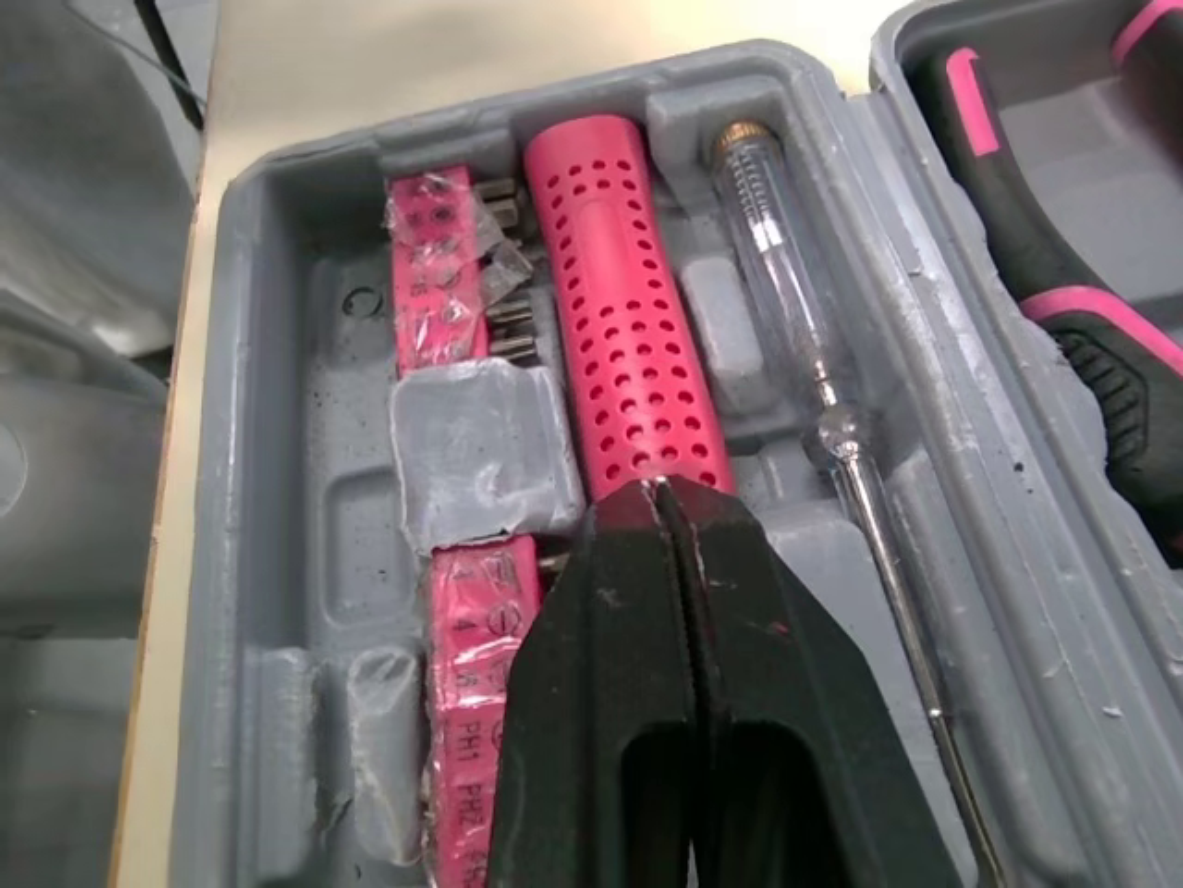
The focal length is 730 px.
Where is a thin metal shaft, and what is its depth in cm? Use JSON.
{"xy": [786, 272], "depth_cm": 12.2}
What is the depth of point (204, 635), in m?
0.105
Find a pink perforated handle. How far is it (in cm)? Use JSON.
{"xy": [647, 417], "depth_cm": 11.3}
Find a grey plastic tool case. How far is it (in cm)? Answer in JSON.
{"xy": [1048, 592], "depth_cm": 8.9}
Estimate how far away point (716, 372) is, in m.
0.120
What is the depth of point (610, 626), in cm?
6.4
